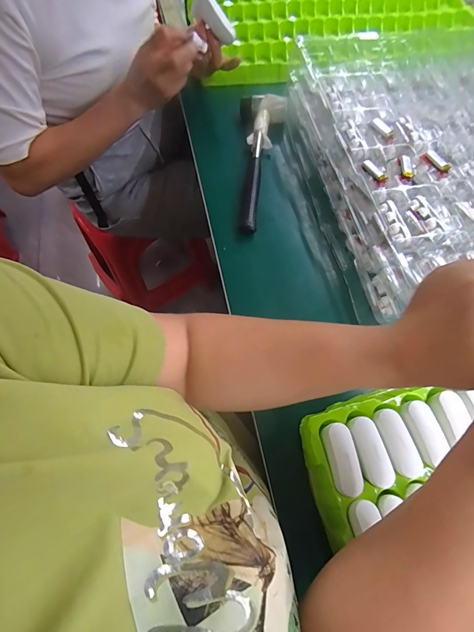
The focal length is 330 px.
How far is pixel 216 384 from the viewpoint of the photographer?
0.932 ft

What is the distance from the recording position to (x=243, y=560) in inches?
7.60

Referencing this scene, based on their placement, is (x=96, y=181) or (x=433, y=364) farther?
(x=96, y=181)

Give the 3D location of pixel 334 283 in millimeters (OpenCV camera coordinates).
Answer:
(132, -44, 445)

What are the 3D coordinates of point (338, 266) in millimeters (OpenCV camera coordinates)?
(138, -67, 445)

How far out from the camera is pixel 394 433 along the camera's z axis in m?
0.33

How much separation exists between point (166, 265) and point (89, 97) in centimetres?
80.2

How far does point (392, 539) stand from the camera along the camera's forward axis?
0.23m

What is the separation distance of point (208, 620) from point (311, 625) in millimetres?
103

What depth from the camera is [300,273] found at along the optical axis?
45.7cm

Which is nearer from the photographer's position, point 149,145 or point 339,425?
point 339,425

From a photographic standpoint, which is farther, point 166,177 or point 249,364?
point 166,177

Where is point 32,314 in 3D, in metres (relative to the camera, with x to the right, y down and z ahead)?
(-0.119, -0.001, 0.192)

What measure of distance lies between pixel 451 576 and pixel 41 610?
22.1 centimetres

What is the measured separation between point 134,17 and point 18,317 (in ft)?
1.89

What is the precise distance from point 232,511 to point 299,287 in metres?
0.30

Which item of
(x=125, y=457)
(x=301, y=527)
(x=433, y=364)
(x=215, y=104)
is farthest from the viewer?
(x=215, y=104)

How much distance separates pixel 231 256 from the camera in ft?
1.54

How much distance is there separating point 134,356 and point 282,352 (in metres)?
0.12

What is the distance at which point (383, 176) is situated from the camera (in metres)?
0.40

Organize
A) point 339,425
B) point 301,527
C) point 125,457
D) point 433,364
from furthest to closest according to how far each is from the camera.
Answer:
1. point 301,527
2. point 339,425
3. point 433,364
4. point 125,457

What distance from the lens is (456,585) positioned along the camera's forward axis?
19.5 cm

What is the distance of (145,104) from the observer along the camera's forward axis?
49.1cm
